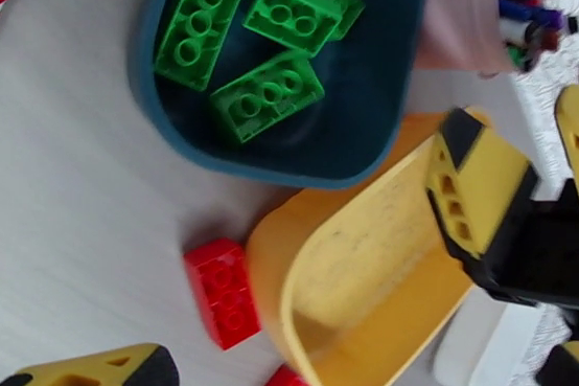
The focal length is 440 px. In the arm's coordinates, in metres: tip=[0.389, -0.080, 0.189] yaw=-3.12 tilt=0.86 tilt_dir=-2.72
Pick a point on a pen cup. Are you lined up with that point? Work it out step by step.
Pen cup: pixel (457, 19)
Going straight down, the gripper lands at: (107, 216)
Offset right in the image ≈ 0.187 m
Offset up in the image ≈ 0.110 m
Image right, in the arm's axes = (cos(yaw), sin(yaw)) = (cos(-3.12), sin(-3.12)) = (-1.000, -0.022)
Image up, in the arm's axes = (-sin(yaw), cos(yaw)) = (0.022, -1.000)
Move = offset right · image right + offset up · image up = 0.187 · (-1.000, -0.022) + 0.110 · (0.022, -1.000) = (-0.185, -0.114) m
New position = tip + move = (0.389, -0.080) + (-0.185, -0.114) = (0.204, -0.194) m
Length of the move = √((-0.185)² + (-0.114)²) = 0.217 m
Lined up (within 0.02 m)? 0.217 ≥ 0.02, so no
